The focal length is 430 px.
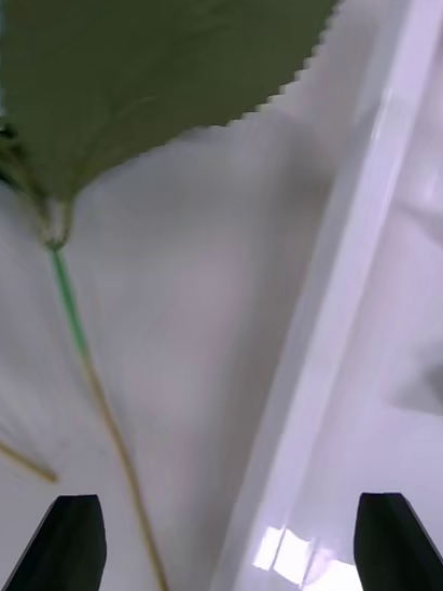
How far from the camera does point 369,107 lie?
6.77 inches

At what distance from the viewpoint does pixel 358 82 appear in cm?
17.1

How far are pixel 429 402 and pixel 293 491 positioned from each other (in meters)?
0.07

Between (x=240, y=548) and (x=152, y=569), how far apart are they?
4.3cm

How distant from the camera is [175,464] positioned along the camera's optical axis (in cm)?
19.0

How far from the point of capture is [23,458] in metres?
0.19

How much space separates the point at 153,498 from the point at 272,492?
5.4 cm

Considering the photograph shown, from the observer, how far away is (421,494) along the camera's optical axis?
7.16 inches

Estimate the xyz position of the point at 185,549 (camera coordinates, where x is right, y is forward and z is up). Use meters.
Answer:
(-0.016, 0.193, -0.117)

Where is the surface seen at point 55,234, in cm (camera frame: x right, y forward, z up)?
(-7.2, 18.3, 2.6)

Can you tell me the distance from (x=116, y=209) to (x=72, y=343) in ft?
0.20

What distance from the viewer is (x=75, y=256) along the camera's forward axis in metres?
0.18

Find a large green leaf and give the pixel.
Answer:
(150, 46)

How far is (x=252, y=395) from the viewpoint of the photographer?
0.18 metres

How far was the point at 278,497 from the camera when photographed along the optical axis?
186mm
